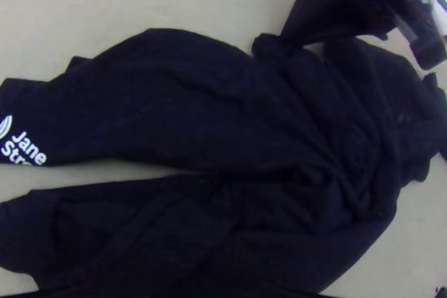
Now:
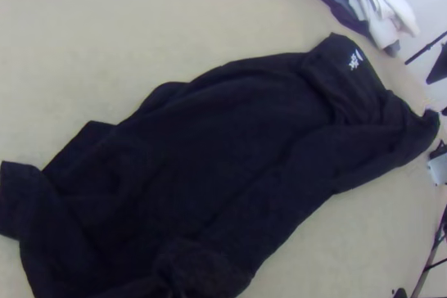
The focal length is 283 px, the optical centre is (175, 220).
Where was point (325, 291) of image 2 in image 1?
[381, 279]
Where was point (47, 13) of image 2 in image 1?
out of view
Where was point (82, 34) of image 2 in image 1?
out of view
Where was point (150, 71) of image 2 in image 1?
[218, 13]
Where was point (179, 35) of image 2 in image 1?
out of view
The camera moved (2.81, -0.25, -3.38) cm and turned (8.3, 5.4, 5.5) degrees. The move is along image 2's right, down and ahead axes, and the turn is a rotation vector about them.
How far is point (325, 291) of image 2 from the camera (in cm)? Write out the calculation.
Same point in image 1: (381, 279)
Lens distortion: too large to triangulate
Depth by eye ≈ 25.9 cm
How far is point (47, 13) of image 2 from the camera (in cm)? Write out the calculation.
Same point in image 1: out of view, so can't triangulate
Depth by eye ≈ 25.2 cm
